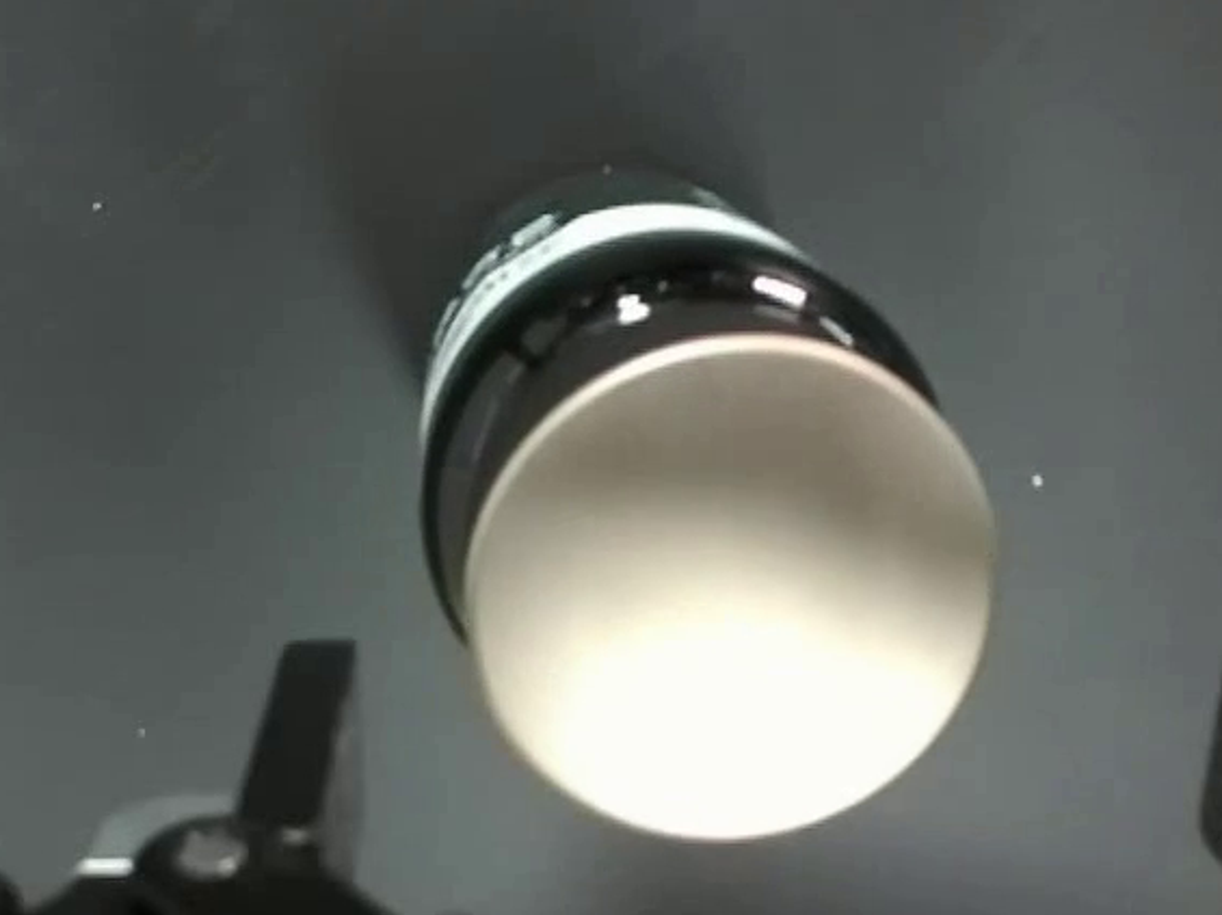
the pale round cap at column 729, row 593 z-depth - 15.7 centimeters
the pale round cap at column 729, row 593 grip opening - 5.2 centimeters
